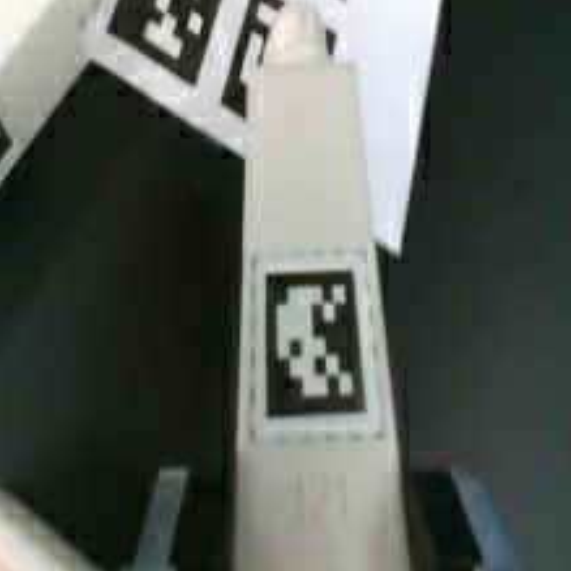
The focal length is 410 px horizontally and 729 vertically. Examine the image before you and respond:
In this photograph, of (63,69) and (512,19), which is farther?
(512,19)

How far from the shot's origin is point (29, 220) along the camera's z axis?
0.188m

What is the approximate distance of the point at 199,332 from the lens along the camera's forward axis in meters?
0.185

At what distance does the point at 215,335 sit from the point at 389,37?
0.133 meters

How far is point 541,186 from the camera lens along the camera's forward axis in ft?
0.714

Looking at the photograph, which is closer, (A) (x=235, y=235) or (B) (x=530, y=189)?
(A) (x=235, y=235)

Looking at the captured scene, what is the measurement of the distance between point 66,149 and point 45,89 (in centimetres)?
1.8

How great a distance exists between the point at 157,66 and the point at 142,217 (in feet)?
0.157

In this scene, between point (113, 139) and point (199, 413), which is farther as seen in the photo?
point (113, 139)

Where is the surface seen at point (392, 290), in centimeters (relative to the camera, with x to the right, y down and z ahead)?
(5.2, 0.1, 19.8)

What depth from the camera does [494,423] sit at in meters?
0.190

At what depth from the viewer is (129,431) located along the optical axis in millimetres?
174

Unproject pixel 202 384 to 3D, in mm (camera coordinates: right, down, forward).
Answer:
(-36, 24, 180)

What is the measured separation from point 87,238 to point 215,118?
68 millimetres

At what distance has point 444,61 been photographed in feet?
0.747

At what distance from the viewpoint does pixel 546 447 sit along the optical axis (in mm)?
190

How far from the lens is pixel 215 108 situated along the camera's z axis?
0.683 feet

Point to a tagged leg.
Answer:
[311, 228]
